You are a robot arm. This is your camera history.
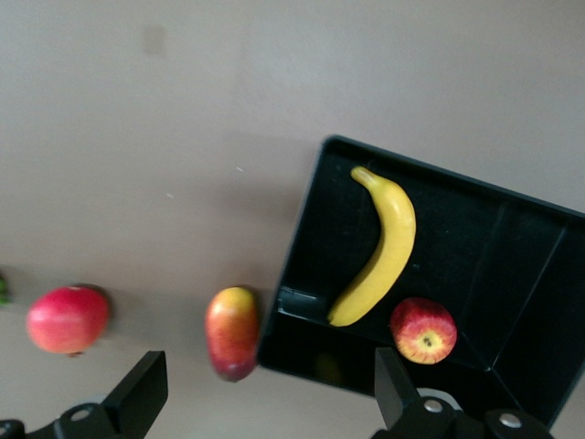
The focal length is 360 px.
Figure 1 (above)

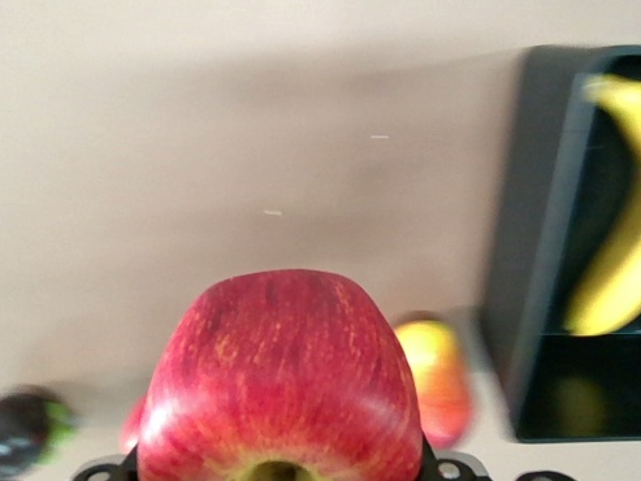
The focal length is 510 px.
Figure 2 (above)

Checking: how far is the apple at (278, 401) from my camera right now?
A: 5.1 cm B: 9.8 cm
B: 9.8 cm
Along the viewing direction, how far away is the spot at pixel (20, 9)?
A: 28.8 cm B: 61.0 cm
A: 28.8 cm
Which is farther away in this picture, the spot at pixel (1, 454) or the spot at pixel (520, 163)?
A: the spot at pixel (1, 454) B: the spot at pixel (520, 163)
A: the spot at pixel (1, 454)
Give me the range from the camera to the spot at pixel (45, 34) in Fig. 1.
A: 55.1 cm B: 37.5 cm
B: 37.5 cm
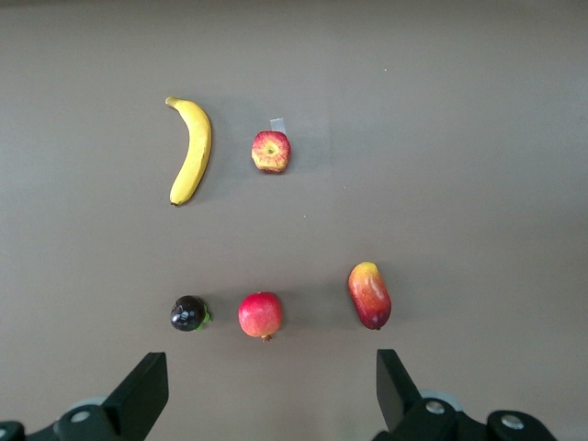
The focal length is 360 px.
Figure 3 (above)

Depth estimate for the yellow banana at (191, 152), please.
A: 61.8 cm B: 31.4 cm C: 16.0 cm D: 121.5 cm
A: 61.8 cm
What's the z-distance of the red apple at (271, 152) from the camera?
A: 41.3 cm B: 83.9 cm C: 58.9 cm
C: 58.9 cm
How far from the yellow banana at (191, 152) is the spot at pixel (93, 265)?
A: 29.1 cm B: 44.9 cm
A: 29.1 cm
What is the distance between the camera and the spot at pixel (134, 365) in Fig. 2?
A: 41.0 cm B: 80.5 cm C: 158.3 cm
A: 41.0 cm
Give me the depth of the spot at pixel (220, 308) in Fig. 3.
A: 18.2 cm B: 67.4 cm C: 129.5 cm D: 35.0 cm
B: 67.4 cm
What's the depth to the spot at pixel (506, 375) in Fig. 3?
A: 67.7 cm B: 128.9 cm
A: 67.7 cm
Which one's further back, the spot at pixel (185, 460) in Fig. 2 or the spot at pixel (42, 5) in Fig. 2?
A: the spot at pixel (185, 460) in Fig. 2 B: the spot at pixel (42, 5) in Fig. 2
B: the spot at pixel (42, 5) in Fig. 2
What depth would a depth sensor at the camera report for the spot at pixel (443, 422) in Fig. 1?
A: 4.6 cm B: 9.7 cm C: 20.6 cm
B: 9.7 cm
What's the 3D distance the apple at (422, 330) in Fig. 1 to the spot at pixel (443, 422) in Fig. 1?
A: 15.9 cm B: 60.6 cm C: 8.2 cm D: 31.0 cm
D: 31.0 cm
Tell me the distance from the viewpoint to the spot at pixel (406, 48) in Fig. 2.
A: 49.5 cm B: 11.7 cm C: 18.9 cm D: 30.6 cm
D: 30.6 cm
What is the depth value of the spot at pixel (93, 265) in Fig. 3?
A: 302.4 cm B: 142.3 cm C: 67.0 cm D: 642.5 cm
C: 67.0 cm
